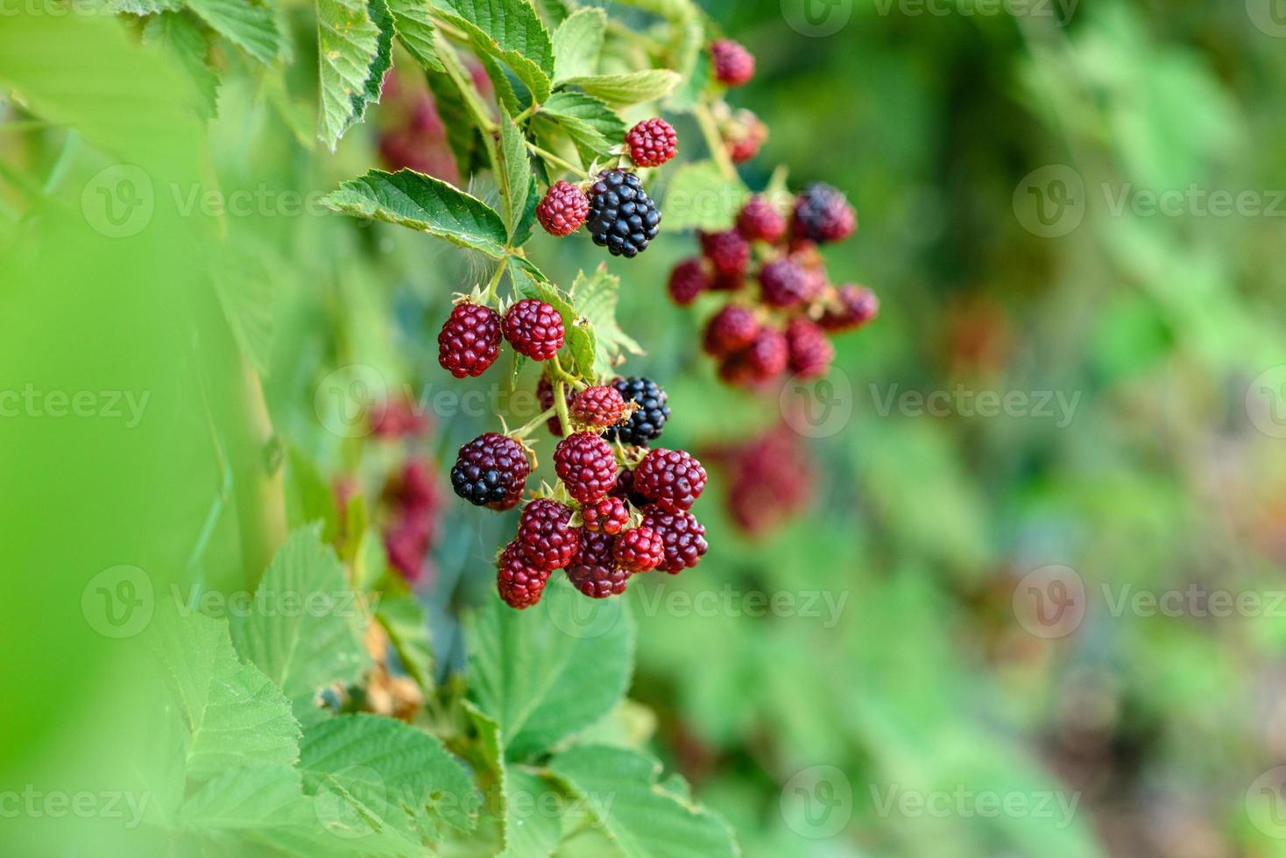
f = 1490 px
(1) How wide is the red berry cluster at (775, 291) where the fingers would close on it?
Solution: Width-wise, the red berry cluster at (775, 291) comes in at 6.3 centimeters.
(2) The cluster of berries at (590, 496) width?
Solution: The span of the cluster of berries at (590, 496) from edge to edge is 6.1 centimeters.
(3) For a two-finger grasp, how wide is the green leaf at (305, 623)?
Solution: The width across the green leaf at (305, 623) works out to 3.6 centimeters.
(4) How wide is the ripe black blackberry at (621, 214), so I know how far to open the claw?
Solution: A grasp on the ripe black blackberry at (621, 214) requires a jaw opening of about 1.8 centimeters.
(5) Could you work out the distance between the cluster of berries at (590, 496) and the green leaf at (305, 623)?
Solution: Taking depth into account, the cluster of berries at (590, 496) and the green leaf at (305, 623) are 9.5 centimeters apart.
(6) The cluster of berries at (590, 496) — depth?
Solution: The cluster of berries at (590, 496) lies at roughly 37.2 centimeters from the camera.
